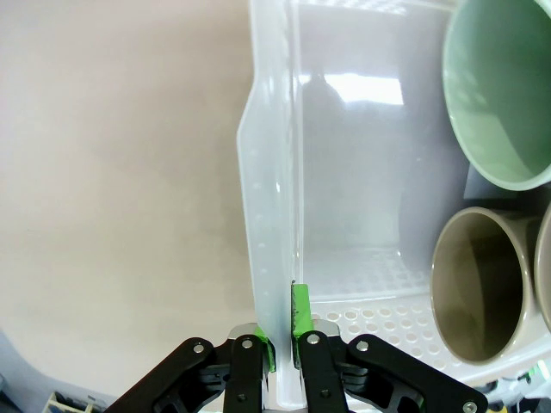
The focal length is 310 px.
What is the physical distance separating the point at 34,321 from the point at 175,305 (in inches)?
7.21

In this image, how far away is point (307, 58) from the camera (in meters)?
0.145

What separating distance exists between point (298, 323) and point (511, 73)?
18.2 centimetres

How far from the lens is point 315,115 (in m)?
0.159

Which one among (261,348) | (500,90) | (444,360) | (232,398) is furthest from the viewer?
(444,360)

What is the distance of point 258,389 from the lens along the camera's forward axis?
3.07 inches

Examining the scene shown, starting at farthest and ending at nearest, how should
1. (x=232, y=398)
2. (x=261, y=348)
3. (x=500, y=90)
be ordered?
(x=500, y=90)
(x=261, y=348)
(x=232, y=398)

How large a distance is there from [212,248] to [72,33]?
15.4 cm

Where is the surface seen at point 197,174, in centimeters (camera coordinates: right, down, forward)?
(-4.2, -2.0, 16.7)

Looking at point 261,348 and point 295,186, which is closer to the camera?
point 261,348

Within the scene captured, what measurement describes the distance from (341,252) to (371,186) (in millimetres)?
48

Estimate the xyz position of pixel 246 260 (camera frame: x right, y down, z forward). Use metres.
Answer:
(-0.018, 0.031, 0.194)

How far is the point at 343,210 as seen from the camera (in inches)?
7.23

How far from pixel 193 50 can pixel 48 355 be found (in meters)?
0.362

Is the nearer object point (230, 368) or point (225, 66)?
point (230, 368)

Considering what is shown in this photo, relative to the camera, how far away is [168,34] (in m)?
0.131

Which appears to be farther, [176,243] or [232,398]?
[176,243]

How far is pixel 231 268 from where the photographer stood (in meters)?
0.197

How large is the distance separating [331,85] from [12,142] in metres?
0.207

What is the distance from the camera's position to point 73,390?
1.000ft

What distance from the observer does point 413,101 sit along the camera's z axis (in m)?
0.155

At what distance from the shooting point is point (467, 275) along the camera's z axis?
0.176 metres

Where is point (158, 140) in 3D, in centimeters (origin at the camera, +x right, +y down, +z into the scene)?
(-6.3, -3.8, 15.7)
